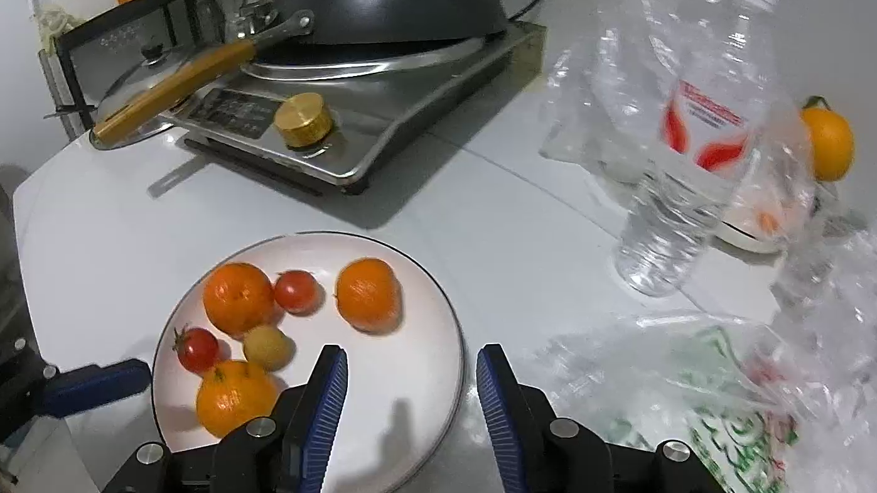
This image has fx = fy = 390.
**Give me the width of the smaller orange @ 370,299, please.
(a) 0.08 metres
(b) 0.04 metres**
b

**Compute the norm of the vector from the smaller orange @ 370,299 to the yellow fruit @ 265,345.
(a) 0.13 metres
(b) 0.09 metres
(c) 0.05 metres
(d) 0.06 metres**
d

